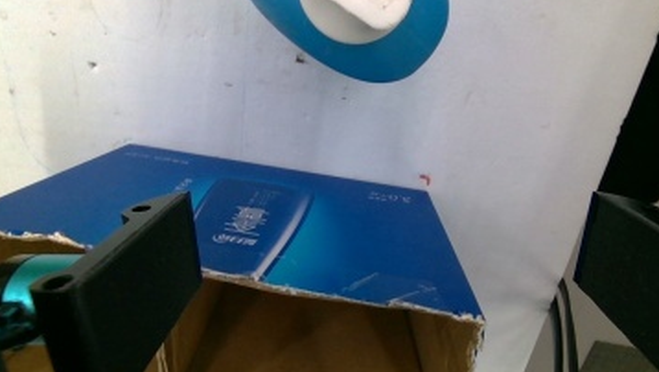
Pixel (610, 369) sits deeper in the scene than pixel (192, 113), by 36.3 inches.
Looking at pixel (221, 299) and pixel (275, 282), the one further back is pixel (221, 299).
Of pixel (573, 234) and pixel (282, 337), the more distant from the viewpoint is pixel (573, 234).
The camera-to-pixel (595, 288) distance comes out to 3.5 inches.
